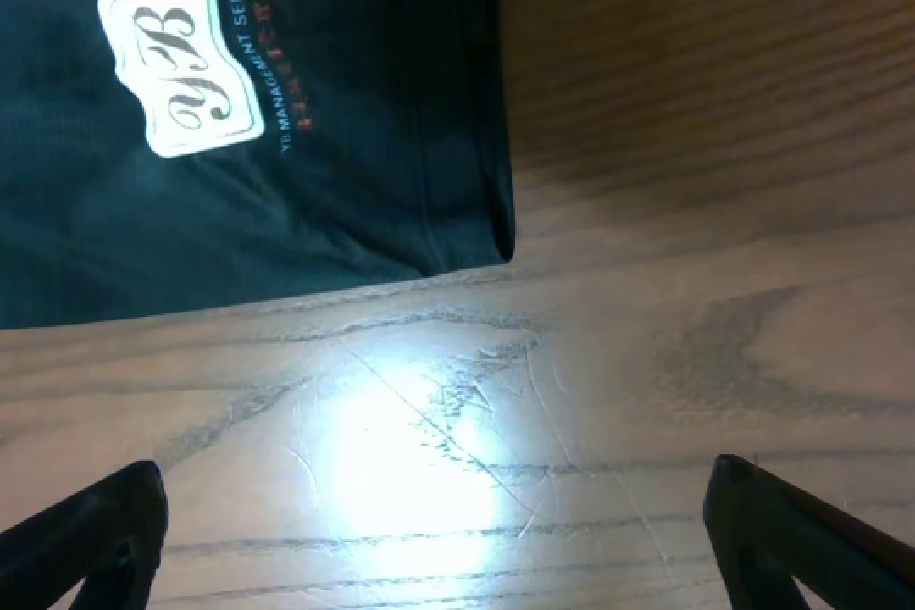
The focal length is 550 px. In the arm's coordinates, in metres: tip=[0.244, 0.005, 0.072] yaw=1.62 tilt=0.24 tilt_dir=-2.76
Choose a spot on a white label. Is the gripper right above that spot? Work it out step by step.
White label: pixel (185, 77)
Spot straight below the gripper: (452, 356)
Offset right in the image: about -0.083 m
Offset up in the image: about 0.086 m
Image right, in the arm's axes = (cos(yaw), sin(yaw)) = (cos(1.62), sin(1.62)) = (-0.049, 0.999)
Image up, in the arm's axes = (-sin(yaw), cos(yaw)) = (-0.999, -0.049)
Move = offset right * image right + offset up * image up = -0.083 * (-0.049, 0.999) + 0.086 * (-0.999, -0.049) = (-0.082, -0.087) m
Goal = tip + move = (0.244, 0.005) + (-0.082, -0.087) = (0.162, -0.082) m
Distance to move = sqrt((-0.082)^2 + (-0.087)^2) = 0.120 m
Lined up (within 0.02 m)? 0.120 >= 0.02, so no
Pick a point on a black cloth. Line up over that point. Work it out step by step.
Black cloth: pixel (65, 229)
Spot straight below the gripper: (452, 356)
Offset right in the image: about -0.129 m
Offset up in the image: about 0.039 m
Image right, in the arm's axes = (cos(yaw), sin(yaw)) = (cos(1.62), sin(1.62)) = (-0.049, 0.999)
Image up, in the arm's axes = (-sin(yaw), cos(yaw)) = (-0.999, -0.049)
Move = offset right * image right + offset up * image up = -0.129 * (-0.049, 0.999) + 0.039 * (-0.999, -0.049) = (-0.033, -0.131) m
Goal = tip + move = (0.244, 0.005) + (-0.033, -0.131) = (0.211, -0.126) m
Distance to move = sqrt((-0.033)^2 + (-0.131)^2) = 0.135 m
Lined up before the move (within 0.02 m)? 0.135 >= 0.02, so no
